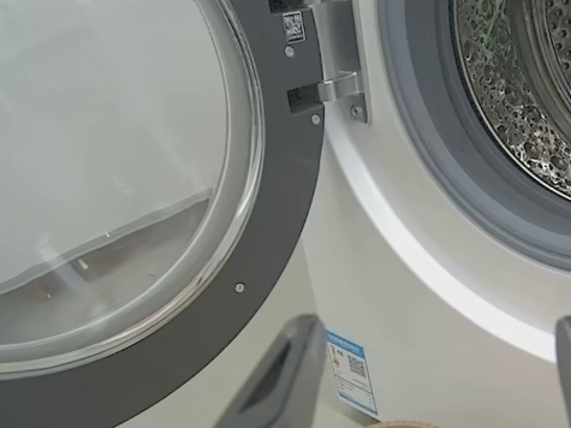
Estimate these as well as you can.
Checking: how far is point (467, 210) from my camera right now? 0.473 metres.
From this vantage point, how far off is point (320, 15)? 0.491 metres.
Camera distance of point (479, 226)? 0.472 metres.
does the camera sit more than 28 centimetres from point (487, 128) Yes.
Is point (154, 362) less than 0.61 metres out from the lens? Yes.
